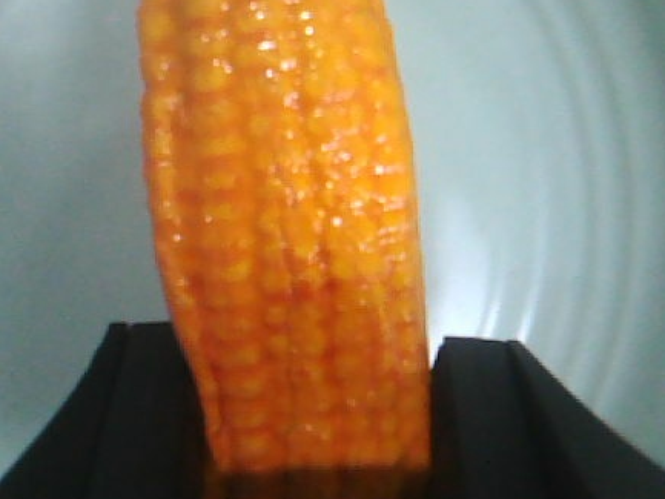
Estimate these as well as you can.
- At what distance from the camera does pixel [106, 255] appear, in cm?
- 14.5cm.
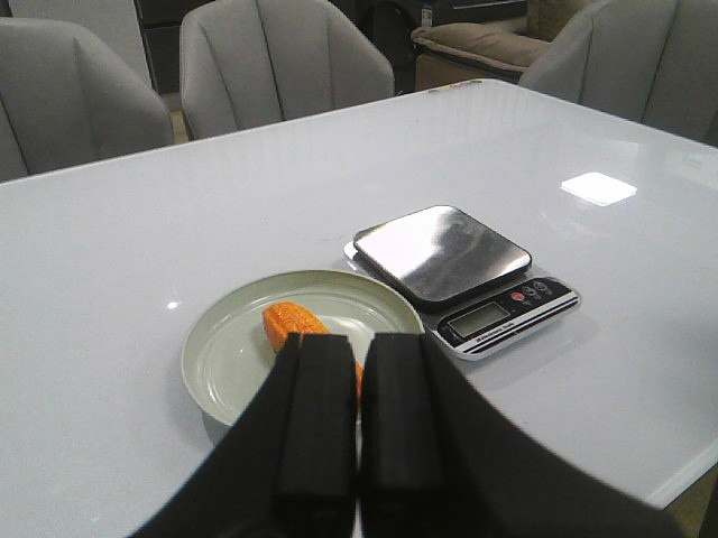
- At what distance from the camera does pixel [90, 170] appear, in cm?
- 81.6cm.
